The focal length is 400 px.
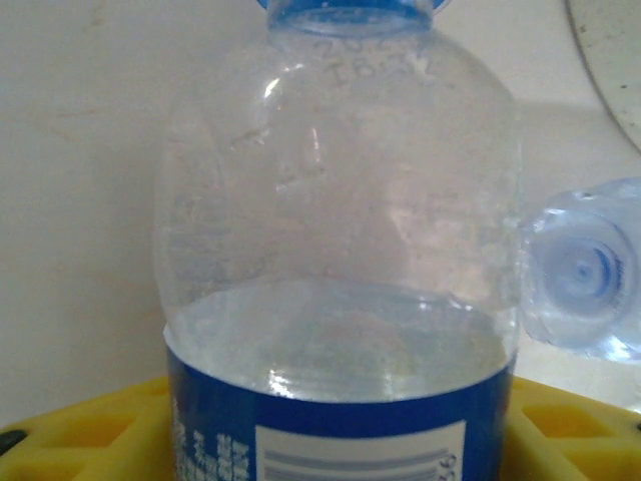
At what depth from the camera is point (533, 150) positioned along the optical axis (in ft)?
0.429

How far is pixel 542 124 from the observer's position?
0.131 m

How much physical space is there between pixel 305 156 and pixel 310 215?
0.015 m

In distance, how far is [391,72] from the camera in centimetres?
11.0

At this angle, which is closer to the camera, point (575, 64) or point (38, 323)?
point (38, 323)

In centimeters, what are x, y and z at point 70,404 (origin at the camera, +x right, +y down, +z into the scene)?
(-6.0, 4.0, 9.4)

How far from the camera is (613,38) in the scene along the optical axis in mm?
120

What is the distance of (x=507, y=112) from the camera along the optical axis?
0.124 m

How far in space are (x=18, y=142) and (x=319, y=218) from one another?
6.8 centimetres

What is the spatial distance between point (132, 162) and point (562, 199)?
0.135 metres

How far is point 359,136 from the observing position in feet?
0.344

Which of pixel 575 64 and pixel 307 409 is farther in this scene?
pixel 575 64

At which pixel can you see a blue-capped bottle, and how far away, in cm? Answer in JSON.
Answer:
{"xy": [341, 221], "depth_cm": 10.1}

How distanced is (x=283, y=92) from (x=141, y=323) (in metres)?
0.068

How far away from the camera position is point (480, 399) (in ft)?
0.184

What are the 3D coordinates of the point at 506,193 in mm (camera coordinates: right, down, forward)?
(59, -15, 125)

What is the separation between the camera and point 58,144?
0.085 m

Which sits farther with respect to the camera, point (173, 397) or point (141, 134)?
point (141, 134)
